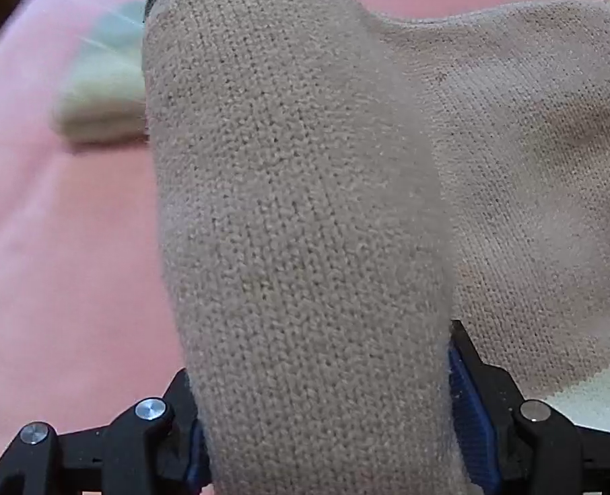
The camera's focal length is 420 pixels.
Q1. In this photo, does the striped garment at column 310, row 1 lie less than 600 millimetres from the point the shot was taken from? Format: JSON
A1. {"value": null}

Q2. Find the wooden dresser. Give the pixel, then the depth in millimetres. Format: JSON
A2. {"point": null, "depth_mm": null}

